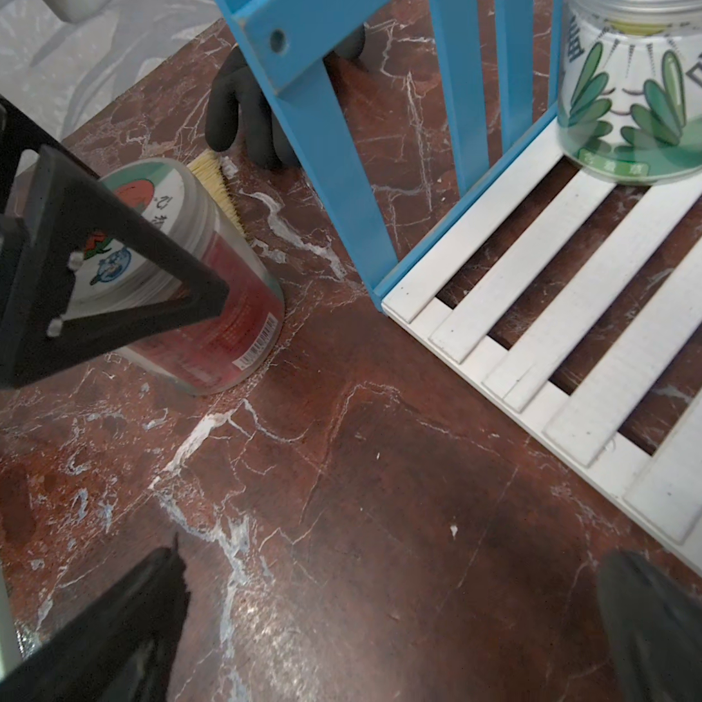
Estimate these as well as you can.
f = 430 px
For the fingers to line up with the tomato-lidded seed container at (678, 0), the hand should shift 3.7 in to the right.
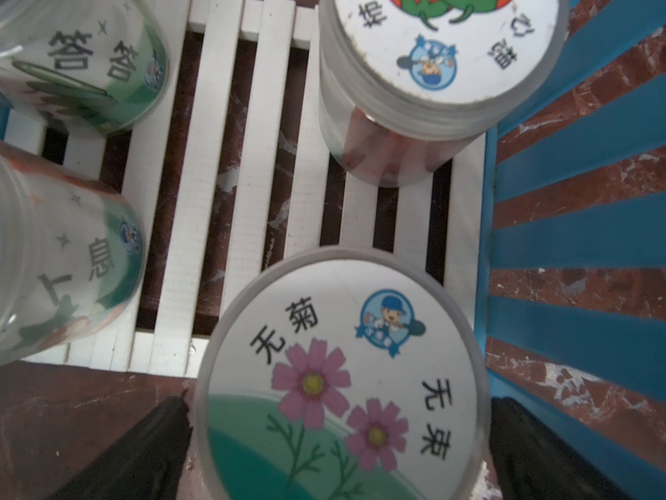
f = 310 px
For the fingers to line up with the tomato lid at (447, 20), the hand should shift 1.4 in to the right.
